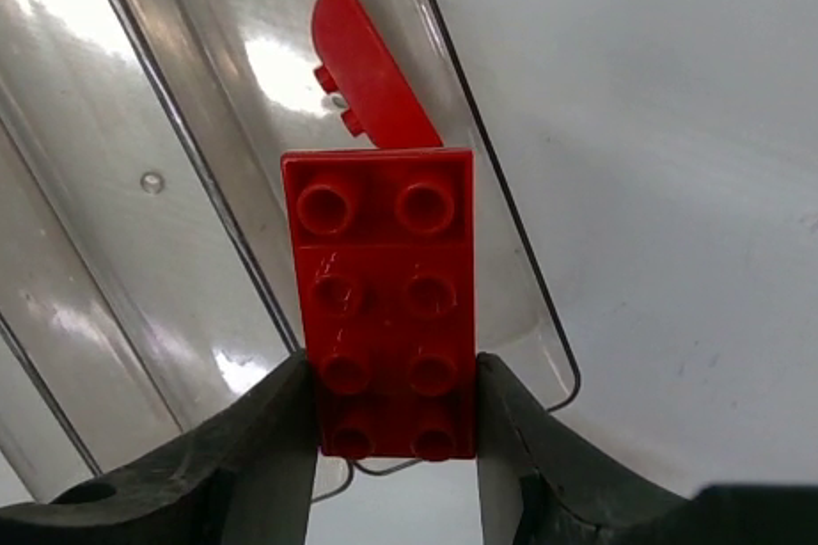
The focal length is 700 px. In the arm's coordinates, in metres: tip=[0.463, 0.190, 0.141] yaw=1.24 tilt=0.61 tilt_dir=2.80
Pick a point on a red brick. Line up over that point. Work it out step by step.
Red brick: pixel (382, 283)
Spot straight below the gripper: (396, 366)
Gap right in the image ~ -0.002 m
Gap up in the image ~ 0.021 m
Image right, in the arm's axes = (cos(yaw), sin(yaw)) = (cos(1.24), sin(1.24)) = (0.325, 0.946)
Image up, in the arm's axes = (-sin(yaw), cos(yaw)) = (-0.946, 0.325)
Move = gap right * image right + gap up * image up = -0.002 * (0.325, 0.946) + 0.021 * (-0.946, 0.325) = (-0.021, 0.005) m
Target = tip + move = (0.463, 0.190) + (-0.021, 0.005) = (0.442, 0.195) m
Length of the move = sqrt((-0.021)**2 + 0.005**2) = 0.022 m
Lined up before the move (within 0.02 m)? 0.022 >= 0.02, so no
